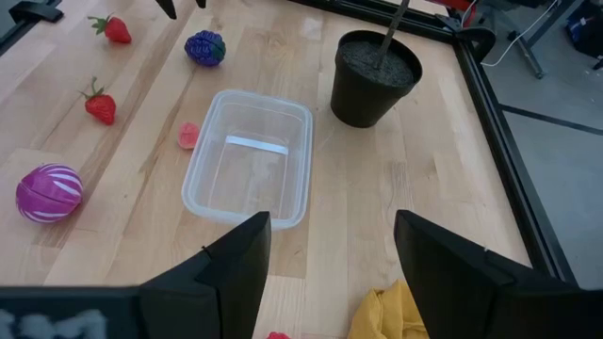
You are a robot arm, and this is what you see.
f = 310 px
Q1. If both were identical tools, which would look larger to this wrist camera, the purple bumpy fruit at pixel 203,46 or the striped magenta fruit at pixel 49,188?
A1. the striped magenta fruit

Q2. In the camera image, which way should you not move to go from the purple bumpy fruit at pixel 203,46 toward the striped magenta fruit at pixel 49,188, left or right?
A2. right

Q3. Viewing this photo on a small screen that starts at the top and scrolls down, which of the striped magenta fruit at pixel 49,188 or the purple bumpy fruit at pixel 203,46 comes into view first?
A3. the purple bumpy fruit

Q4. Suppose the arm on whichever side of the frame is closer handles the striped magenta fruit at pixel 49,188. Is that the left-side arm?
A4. yes

